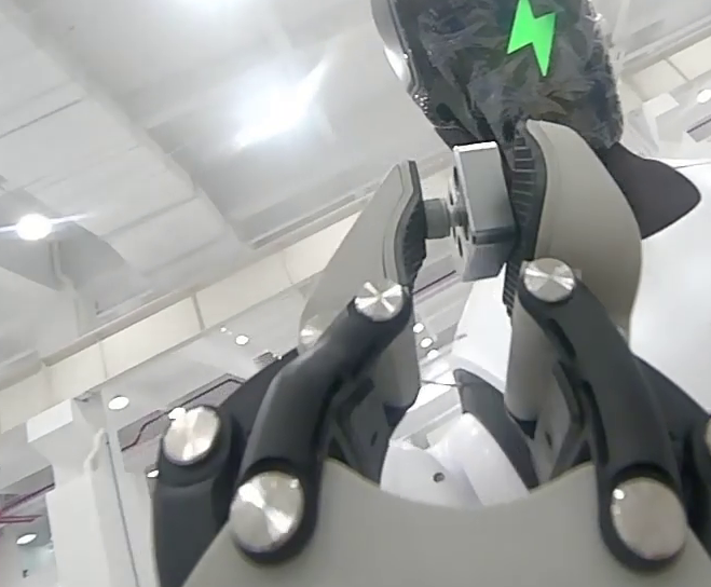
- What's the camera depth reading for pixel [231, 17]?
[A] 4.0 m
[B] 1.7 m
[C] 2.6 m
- C
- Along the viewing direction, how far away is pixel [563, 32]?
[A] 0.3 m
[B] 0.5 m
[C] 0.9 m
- A
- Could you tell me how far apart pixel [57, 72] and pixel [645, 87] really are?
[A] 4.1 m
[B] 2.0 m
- A
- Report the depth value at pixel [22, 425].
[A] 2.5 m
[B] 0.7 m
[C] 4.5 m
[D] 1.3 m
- C
